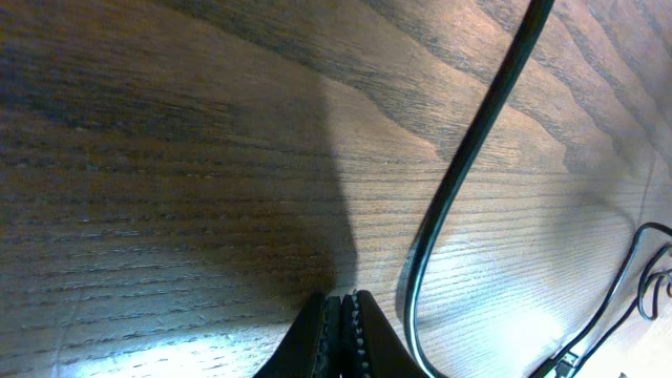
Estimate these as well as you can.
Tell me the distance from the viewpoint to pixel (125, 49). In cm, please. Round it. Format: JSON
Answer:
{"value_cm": 5}
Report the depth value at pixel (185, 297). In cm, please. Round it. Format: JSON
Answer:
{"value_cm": 7}
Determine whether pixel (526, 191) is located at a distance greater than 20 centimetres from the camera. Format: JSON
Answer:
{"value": false}
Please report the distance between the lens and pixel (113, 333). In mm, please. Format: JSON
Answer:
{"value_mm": 66}
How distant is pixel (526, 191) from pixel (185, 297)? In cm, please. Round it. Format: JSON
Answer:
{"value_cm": 13}
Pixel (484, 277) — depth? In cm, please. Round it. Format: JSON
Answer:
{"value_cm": 15}
